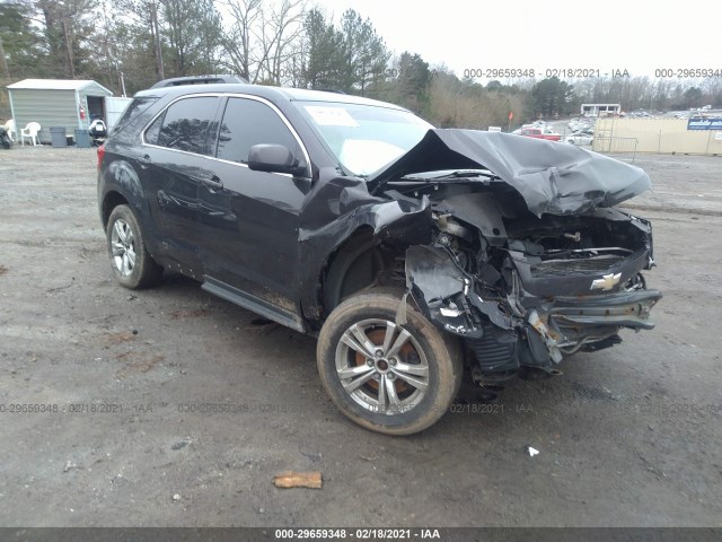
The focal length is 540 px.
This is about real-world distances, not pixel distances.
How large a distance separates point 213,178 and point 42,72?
4355cm

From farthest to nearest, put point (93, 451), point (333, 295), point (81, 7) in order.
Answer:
1. point (81, 7)
2. point (333, 295)
3. point (93, 451)

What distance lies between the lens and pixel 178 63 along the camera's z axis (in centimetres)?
3972

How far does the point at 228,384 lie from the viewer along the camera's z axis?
3.63 meters

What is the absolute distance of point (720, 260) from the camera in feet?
23.5

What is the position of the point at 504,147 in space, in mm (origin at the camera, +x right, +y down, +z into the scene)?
(861, -740, 3258)

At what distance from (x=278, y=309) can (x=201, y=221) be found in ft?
3.21

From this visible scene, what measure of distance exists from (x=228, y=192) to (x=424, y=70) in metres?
52.8

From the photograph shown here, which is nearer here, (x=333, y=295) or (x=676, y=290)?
(x=333, y=295)

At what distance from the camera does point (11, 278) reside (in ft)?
18.5

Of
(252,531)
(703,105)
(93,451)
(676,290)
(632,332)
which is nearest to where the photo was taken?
(252,531)

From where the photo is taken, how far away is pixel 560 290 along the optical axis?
2.93m

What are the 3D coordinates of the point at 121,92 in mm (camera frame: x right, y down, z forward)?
(-17099, -12754, 38812)

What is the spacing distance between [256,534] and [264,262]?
69.7 inches

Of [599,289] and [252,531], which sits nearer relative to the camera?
[252,531]

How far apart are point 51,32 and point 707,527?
4729 cm

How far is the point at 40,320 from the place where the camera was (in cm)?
457

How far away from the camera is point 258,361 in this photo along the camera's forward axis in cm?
399

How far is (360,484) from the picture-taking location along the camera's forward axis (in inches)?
107

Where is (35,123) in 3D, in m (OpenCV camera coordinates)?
(-14.68, -6.64, 24.55)

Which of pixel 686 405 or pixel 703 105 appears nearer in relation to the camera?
pixel 686 405

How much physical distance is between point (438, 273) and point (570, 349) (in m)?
0.93

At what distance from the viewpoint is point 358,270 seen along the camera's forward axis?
11.2 ft
